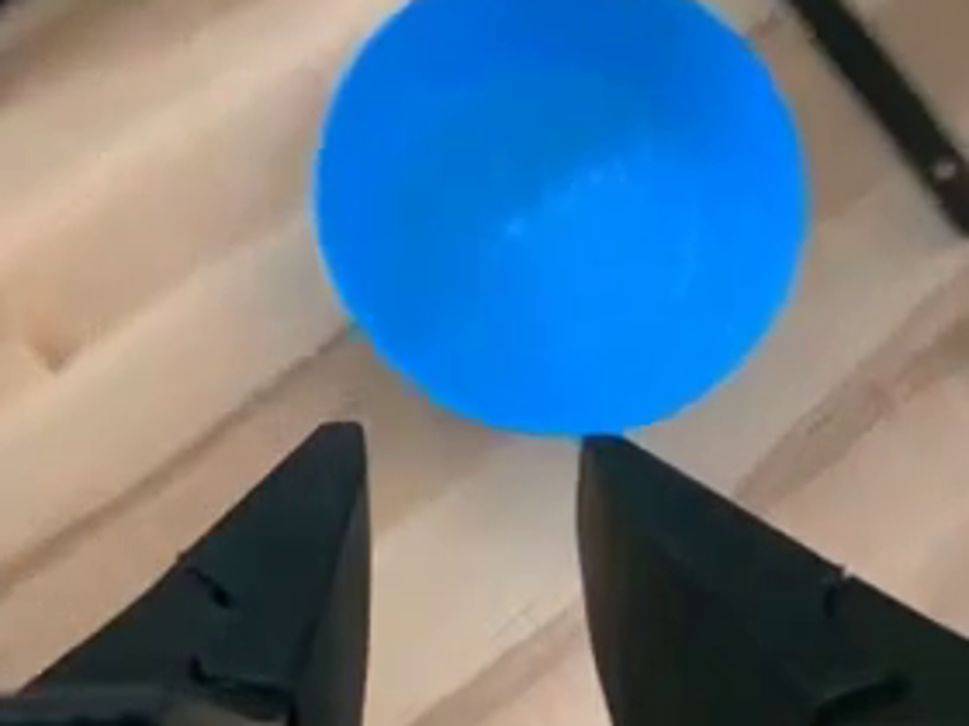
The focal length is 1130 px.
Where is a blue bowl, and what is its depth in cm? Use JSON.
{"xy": [562, 205], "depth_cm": 31.5}
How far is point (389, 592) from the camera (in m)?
0.300
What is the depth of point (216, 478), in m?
0.303
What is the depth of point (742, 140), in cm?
28.5
